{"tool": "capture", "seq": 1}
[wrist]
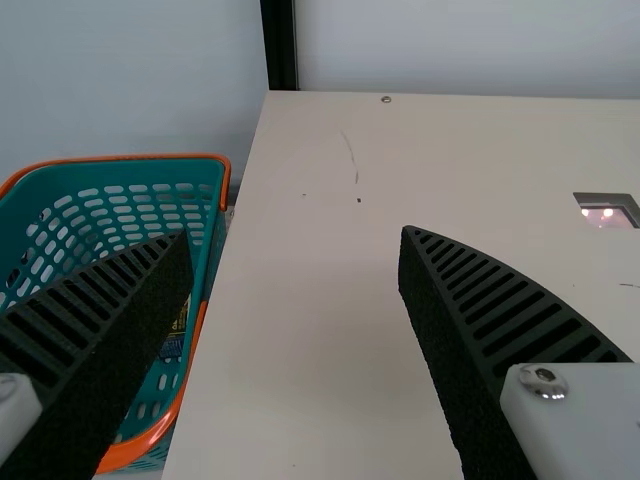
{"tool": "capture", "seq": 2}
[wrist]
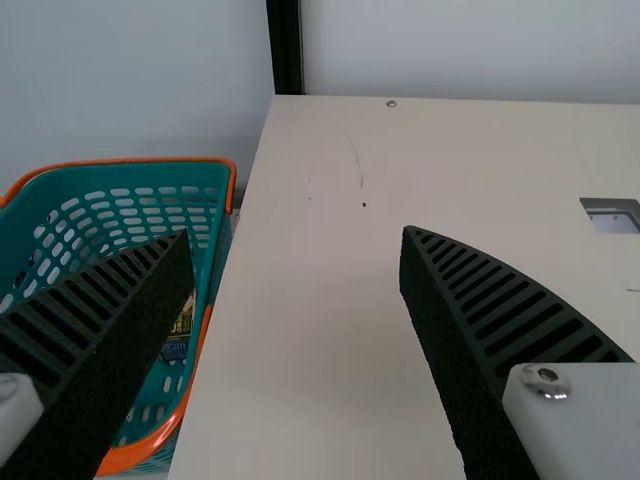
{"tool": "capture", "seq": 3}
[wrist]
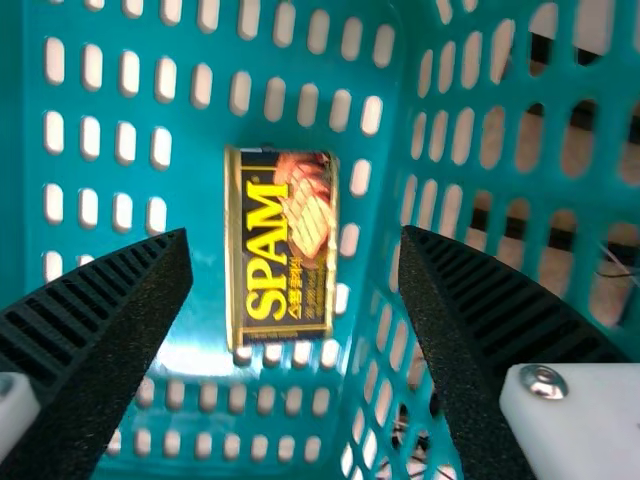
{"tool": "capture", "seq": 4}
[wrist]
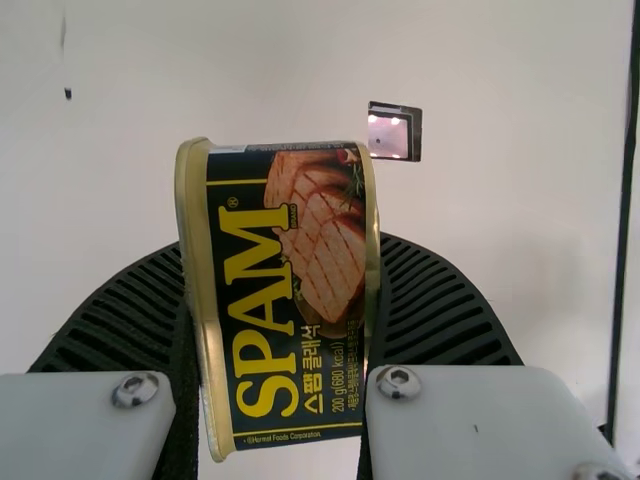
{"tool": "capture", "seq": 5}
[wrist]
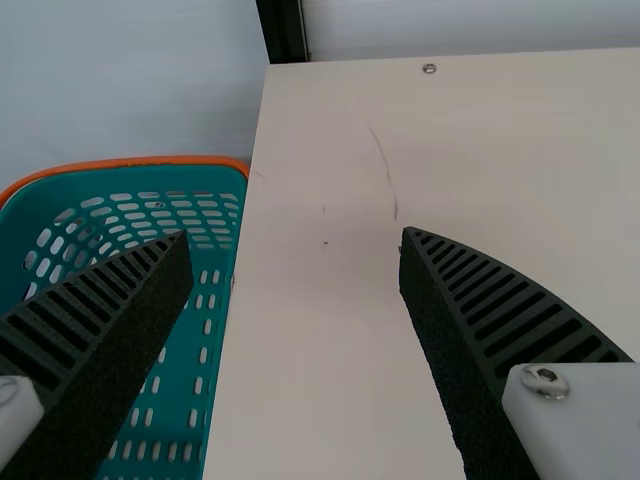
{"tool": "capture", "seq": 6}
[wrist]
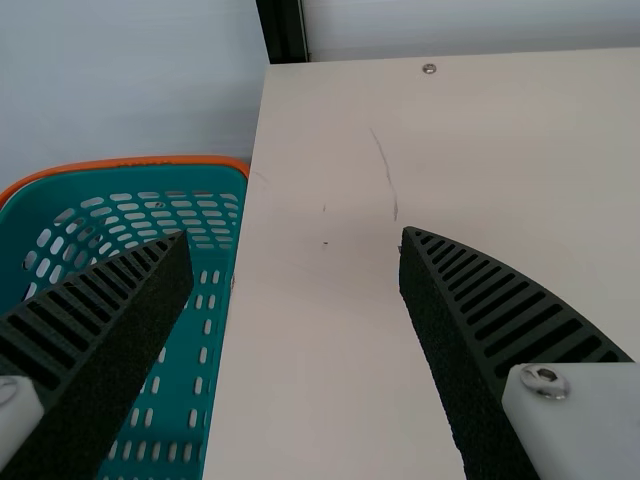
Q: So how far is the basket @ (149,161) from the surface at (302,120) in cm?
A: Around 18.7cm, point to point.
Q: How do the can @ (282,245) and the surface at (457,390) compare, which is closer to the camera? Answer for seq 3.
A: That would be the surface at (457,390).
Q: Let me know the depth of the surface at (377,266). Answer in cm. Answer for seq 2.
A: 35.5cm, roughly.
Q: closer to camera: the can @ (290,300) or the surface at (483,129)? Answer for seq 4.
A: Looks like the can @ (290,300).
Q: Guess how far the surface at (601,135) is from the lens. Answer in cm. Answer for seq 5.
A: Its depth is about 33.5cm.
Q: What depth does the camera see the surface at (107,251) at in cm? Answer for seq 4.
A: Somewhere near 26.7cm.
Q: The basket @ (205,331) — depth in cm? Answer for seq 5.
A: Roughly 51.0cm from the viewpoint.
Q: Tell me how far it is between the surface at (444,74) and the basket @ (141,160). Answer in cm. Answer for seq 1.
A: Best guess: 45.3cm.
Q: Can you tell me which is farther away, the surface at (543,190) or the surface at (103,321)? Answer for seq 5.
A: That's the surface at (543,190).
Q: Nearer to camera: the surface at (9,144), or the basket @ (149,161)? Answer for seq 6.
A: That would be the basket @ (149,161).
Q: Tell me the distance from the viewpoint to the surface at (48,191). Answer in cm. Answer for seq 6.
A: Roughly 43.1cm.
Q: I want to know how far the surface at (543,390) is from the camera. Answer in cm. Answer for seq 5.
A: 6.3cm, roughly.
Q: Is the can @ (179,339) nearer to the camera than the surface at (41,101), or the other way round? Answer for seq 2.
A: The can @ (179,339) is nearer.
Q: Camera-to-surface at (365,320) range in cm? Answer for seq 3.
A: The depth is 22.5cm.
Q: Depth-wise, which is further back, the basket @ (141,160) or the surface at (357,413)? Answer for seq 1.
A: The basket @ (141,160) is the farther one.
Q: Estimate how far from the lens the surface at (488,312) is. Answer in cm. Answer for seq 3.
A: Roughly 9.1cm.
